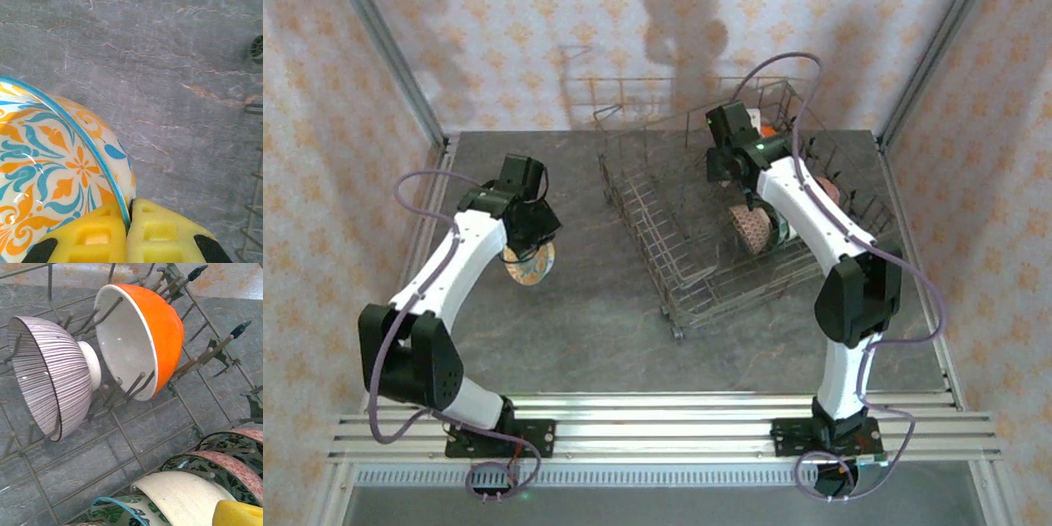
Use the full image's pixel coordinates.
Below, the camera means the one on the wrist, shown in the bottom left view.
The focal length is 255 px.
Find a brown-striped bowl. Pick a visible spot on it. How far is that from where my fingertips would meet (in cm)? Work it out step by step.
Where the fingertips would meet: pixel (96, 512), depth ≈ 9.3 cm
Brown-striped bowl: pixel (50, 374), depth ≈ 17.8 cm
Forward = object depth − fingertip depth = 17.8 − 9.3 = 8.5 cm
Right of the fingertips ≈ -3.2 cm
Down from the fingertips ≈ -6.5 cm
Total distance = √(forward² + right² + down²) = √(8.5² + (-3.2)² + (-6.5)²) = 11.2 cm
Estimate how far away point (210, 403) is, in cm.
36.6
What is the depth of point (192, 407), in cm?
35.9
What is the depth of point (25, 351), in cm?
25.7
